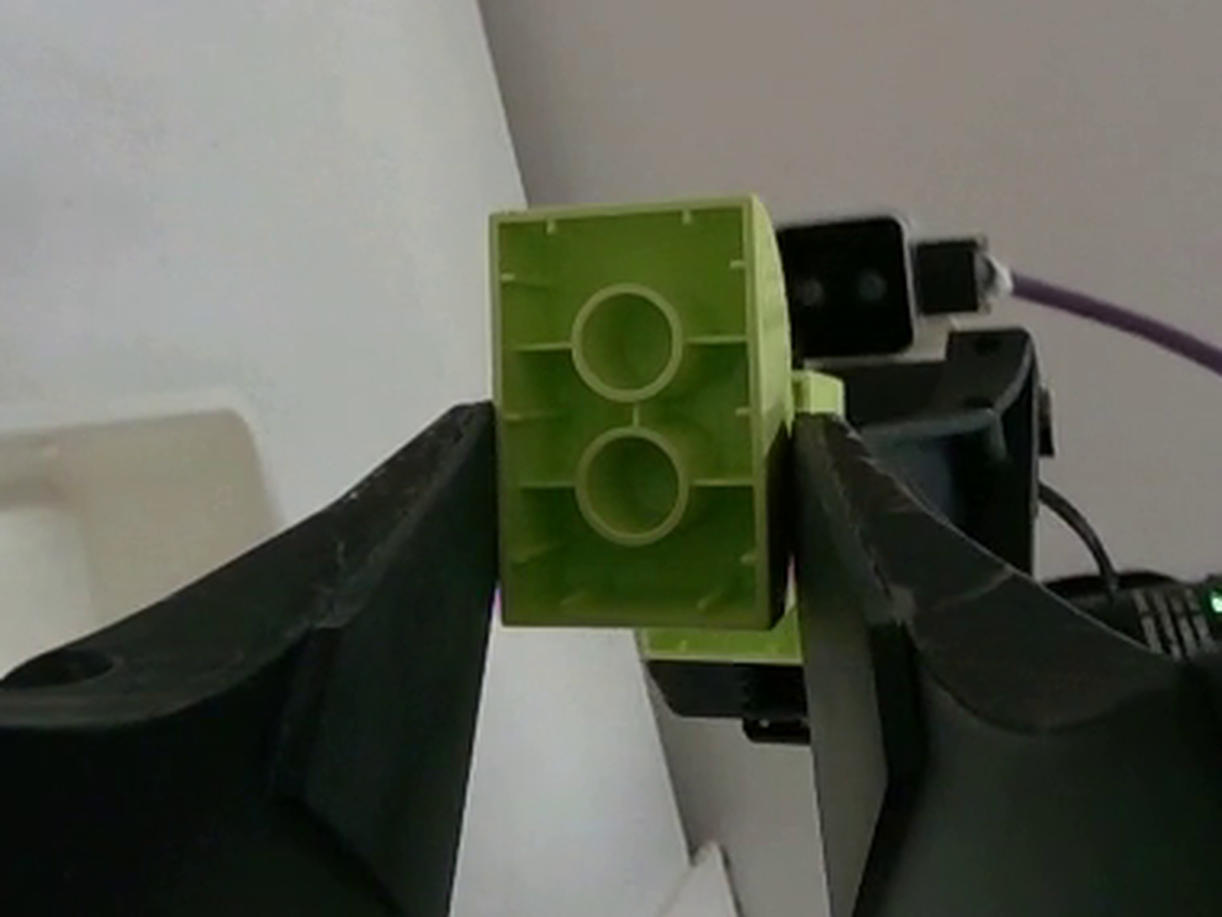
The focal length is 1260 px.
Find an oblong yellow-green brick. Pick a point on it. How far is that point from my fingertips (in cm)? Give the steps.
Where the fingertips would meet: at (665, 435), depth ≈ 14.9 cm
Oblong yellow-green brick: at (635, 378), depth ≈ 14.2 cm
Ahead = object depth − fingertip depth = 14.2 − 14.9 = -0.7 cm
Right of the fingertips ≈ -0.3 cm
Down from the fingertips ≈ -0.7 cm
Distance = √(ahead² + right² + down²) = √((-0.7)² + (-0.3)² + (-0.7)²) = 1.0 cm
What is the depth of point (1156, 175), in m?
0.741
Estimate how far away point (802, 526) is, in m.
0.127
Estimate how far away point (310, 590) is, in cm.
8.9
